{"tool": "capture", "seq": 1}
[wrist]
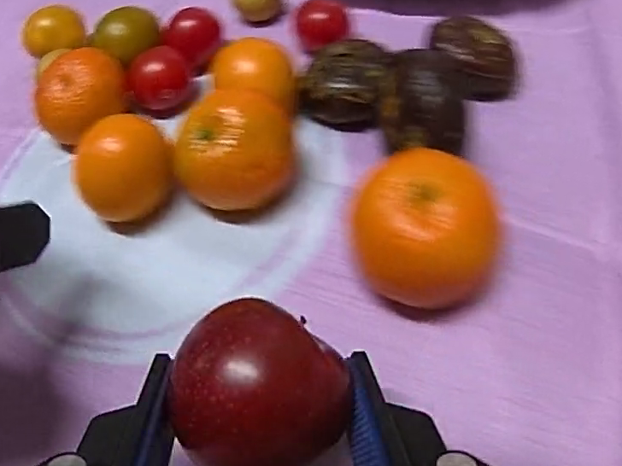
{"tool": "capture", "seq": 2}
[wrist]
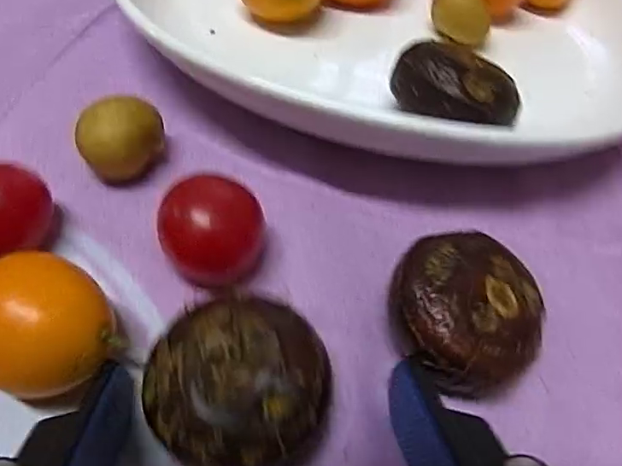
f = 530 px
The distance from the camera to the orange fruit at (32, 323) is 10.0cm.
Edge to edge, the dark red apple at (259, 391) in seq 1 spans 3.6cm.
